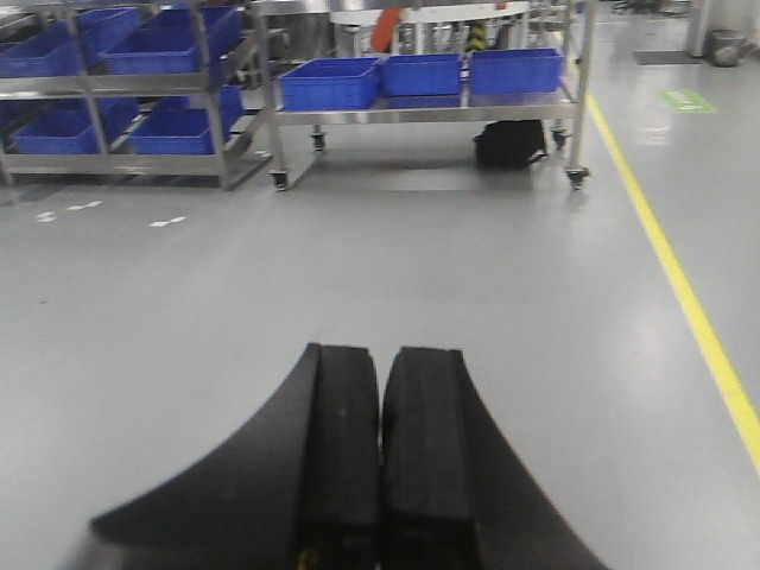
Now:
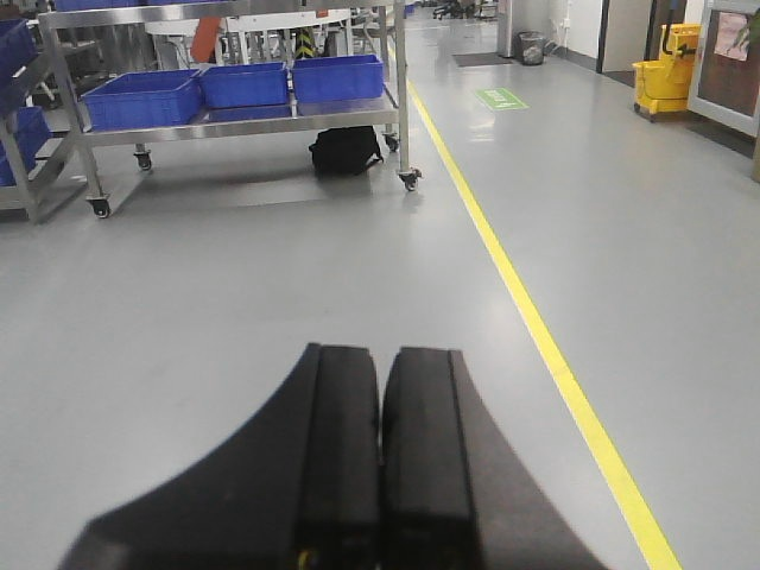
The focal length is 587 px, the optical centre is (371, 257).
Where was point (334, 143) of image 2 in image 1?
[501, 135]
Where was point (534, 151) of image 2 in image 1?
[718, 157]
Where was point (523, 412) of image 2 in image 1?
[665, 409]
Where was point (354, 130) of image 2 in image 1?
[523, 123]
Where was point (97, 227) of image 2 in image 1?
[276, 198]
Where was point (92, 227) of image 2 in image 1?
[271, 198]
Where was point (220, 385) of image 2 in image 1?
[371, 339]
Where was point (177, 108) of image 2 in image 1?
[358, 94]
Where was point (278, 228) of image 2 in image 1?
[435, 211]
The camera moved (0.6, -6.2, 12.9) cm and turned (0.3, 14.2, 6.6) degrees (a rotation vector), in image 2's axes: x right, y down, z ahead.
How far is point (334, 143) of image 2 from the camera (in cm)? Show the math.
Match in image 1: (501, 135)
Lens distortion: small
With the camera's turn undone = (501, 135) rotated by (-0.3, -14.2, -6.6) degrees = (339, 135)
Disparity in y = 135 − 143 = -8 px, too small to triangulate
Depth by eye ≈ 299.1 cm
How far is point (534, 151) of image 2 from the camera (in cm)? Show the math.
Match in image 1: (718, 157)
Lens distortion: small
With the camera's turn undone = (718, 157) rotated by (-0.3, -14.2, -6.6) degrees = (532, 143)
Disparity in y = 143 − 151 = -8 px, too small to triangulate
Depth by eye ≈ 323.0 cm
